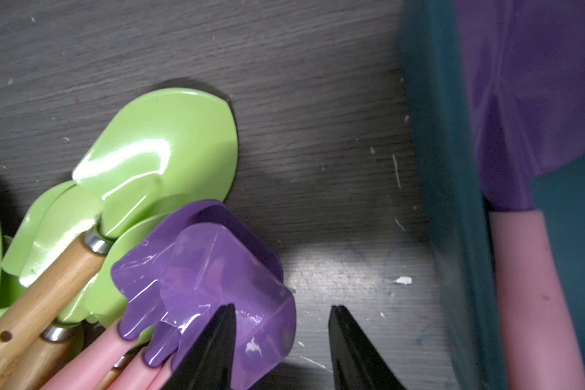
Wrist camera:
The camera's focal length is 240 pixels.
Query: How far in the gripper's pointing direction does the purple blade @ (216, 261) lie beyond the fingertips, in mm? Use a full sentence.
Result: The axial distance from the jaws to the purple blade @ (216, 261) is 15 millimeters.
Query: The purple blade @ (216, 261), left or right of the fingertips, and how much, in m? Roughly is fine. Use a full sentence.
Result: The TCP must translate sideways to align with the purple blade @ (216, 261), by 0.03 meters left.
